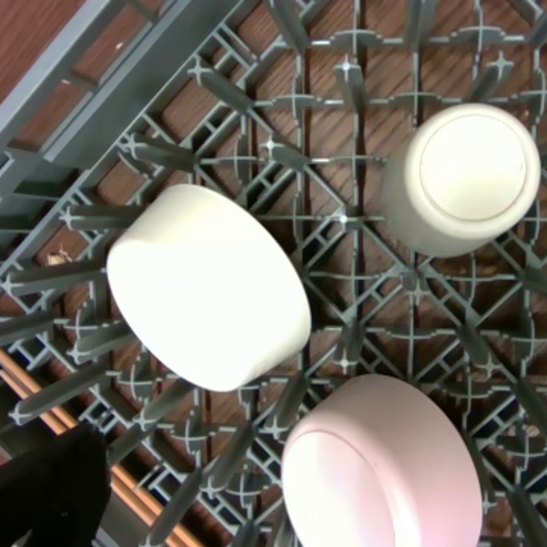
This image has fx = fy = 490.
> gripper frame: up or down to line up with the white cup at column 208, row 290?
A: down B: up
A
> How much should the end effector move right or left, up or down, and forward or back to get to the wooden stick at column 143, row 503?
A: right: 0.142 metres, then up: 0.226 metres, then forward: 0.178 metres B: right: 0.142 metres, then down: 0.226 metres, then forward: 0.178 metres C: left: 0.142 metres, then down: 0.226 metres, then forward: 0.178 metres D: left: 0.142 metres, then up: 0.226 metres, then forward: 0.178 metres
C
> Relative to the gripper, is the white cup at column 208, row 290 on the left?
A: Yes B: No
A
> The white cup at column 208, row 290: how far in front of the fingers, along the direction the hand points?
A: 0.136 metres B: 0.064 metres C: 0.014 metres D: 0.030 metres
A
